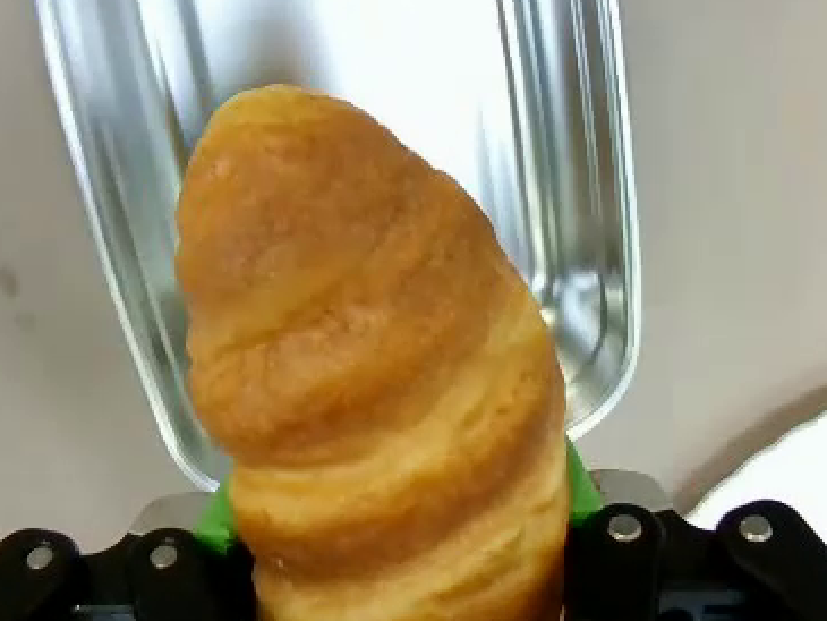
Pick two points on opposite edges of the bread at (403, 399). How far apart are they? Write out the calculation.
Real span ≈ 4.8 cm
Edges: (201, 420), (561, 383)
Apparent span = √((561 − 201)² + (420 − 383)²) = 362 px
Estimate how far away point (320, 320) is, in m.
0.096
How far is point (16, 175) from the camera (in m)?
0.233
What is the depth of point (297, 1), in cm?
21.9
